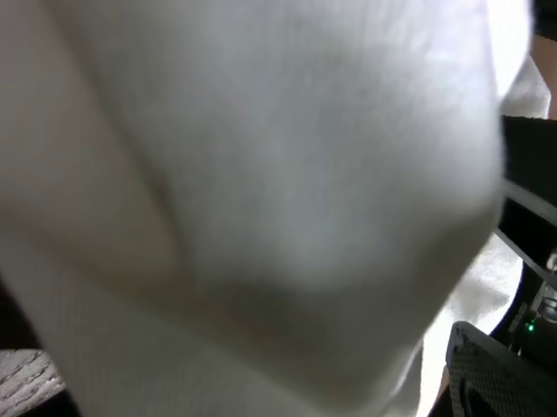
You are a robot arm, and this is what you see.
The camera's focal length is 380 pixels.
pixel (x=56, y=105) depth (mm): 64
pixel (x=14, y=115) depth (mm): 61
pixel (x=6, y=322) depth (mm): 70
